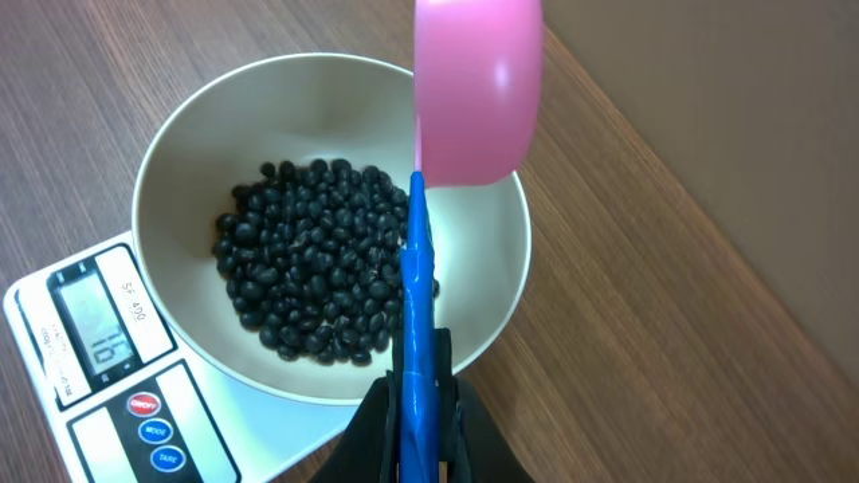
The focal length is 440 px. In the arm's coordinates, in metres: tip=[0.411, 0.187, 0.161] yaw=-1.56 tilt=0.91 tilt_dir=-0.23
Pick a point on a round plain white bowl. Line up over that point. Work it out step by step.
Round plain white bowl: pixel (299, 108)
Where the gripper would land: (424, 400)
Offset right in the picture ≈ -0.042 m
Offset up in the picture ≈ 0.153 m
Picture right, in the arm's axes = (cos(yaw), sin(yaw)) = (cos(-1.56), sin(-1.56)) = (0.011, -1.000)
Picture up, in the arm's axes = (-sin(yaw), cos(yaw)) = (1.000, 0.011)
Move = offset right * picture right + offset up * picture up = -0.042 * (0.011, -1.000) + 0.153 * (1.000, 0.011) = (0.153, 0.044) m
New position = tip + move = (0.411, 0.187) + (0.153, 0.044) = (0.564, 0.231) m
Distance to move = sqrt(0.153^2 + 0.044^2) = 0.159 m
Lined up to begin with (within 0.02 m)? 0.159 >= 0.02, so no
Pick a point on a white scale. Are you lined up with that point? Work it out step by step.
White scale: pixel (156, 420)
Where the gripper would land: (424, 400)
Offset right in the picture ≈ -0.089 m
Offset up in the picture ≈ 0.000 m
Picture right, in the arm's axes = (cos(yaw), sin(yaw)) = (cos(-1.56), sin(-1.56)) = (0.011, -1.000)
Picture up, in the arm's axes = (-sin(yaw), cos(yaw)) = (1.000, 0.011)
Move = offset right * picture right + offset up * picture up = -0.089 * (0.011, -1.000) + 0.000 * (1.000, 0.011) = (-0.001, 0.089) m
New position = tip + move = (0.411, 0.187) + (-0.001, 0.089) = (0.410, 0.276) m
Distance to move = sqrt((-0.001)^2 + 0.089^2) = 0.089 m
Lined up (within 0.02 m)? 0.089 >= 0.02, so no
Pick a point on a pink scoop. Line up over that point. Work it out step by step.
Pink scoop: pixel (478, 35)
Where the gripper would land: (424, 400)
Offset right in the picture ≈ 0.006 m
Offset up in the picture ≈ 0.086 m
Picture right, in the arm's axes = (cos(yaw), sin(yaw)) = (cos(-1.56), sin(-1.56)) = (0.011, -1.000)
Picture up, in the arm's axes = (-sin(yaw), cos(yaw)) = (1.000, 0.011)
Move = offset right * picture right + offset up * picture up = 0.006 * (0.011, -1.000) + 0.086 * (1.000, 0.011) = (0.086, -0.005) m
New position = tip + move = (0.411, 0.187) + (0.086, -0.005) = (0.497, 0.182) m
Distance to move = sqrt(0.086^2 + (-0.005)^2) = 0.086 m
Lined up to begin with (within 0.02 m)? 0.086 >= 0.02, so no
